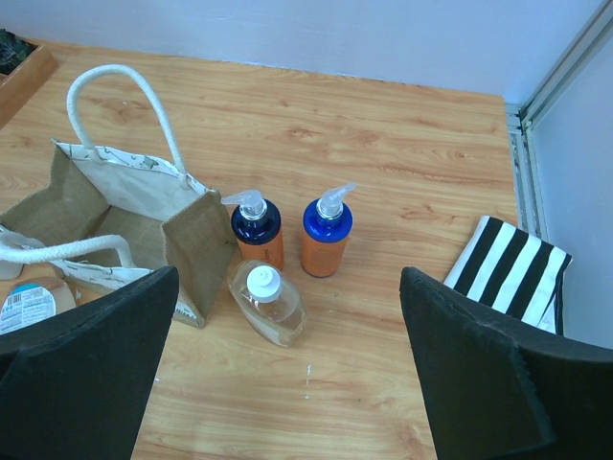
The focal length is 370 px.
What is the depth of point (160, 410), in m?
0.45
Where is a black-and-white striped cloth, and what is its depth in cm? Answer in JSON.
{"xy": [508, 268], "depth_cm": 51.2}
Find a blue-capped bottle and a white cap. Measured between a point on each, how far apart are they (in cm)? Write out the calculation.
Blue-capped bottle: at (329, 219), depth ≈ 39.3 cm
White cap: at (264, 278), depth ≈ 32.8 cm
Offset in the image plane ≈ 8.0 cm
Depth offset = 39.3 - 32.8 = 6.5 cm
Straight-line distance = sqrt(offset in the image plane^2 + depth offset^2) = sqrt(8.0^2 + 6.5^2) = 10.3 cm
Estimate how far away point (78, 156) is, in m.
0.45
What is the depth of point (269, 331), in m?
0.39
